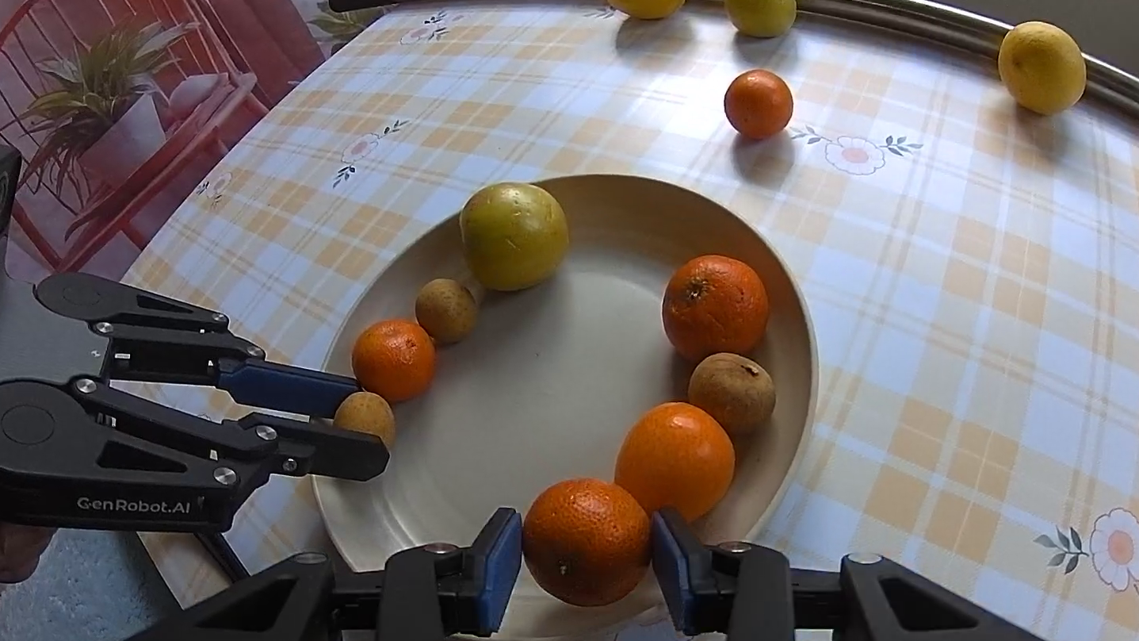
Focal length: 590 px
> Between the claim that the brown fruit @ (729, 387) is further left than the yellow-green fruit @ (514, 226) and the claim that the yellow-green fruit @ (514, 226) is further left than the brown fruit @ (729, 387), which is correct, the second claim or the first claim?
the second claim
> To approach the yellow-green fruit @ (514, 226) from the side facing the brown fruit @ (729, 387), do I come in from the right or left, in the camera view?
right
